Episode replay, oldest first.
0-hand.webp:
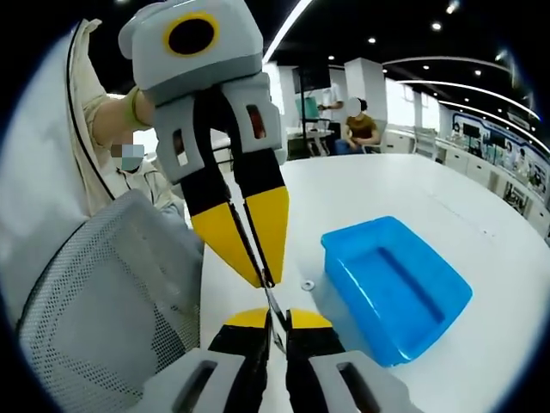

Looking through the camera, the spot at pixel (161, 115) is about 8 cm away.
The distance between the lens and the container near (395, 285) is 18 cm.
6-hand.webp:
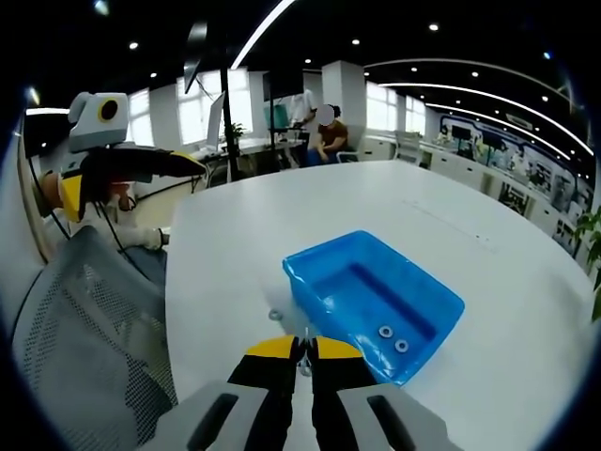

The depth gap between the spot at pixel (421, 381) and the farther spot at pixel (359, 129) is 182 cm.
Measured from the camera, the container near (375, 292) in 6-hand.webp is 23 cm away.
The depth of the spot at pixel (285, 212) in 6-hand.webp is 43 cm.
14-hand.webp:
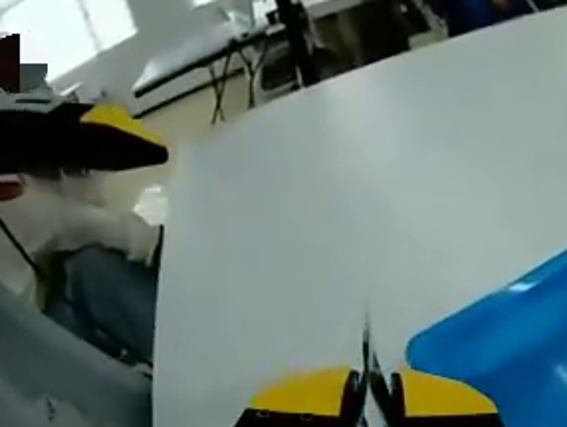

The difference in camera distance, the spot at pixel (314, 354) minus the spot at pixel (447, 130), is -16 cm.
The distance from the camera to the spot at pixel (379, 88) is 56 cm.
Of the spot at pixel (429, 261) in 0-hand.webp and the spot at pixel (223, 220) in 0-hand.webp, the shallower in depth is the spot at pixel (223, 220) in 0-hand.webp.
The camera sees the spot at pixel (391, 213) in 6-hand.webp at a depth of 42 cm.
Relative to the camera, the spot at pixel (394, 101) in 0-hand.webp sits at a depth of 348 cm.
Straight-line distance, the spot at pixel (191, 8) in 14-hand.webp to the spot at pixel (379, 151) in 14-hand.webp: 409 cm.
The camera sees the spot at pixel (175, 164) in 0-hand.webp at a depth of 8 cm.
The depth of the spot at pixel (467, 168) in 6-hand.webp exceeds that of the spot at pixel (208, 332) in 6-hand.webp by 145 cm.
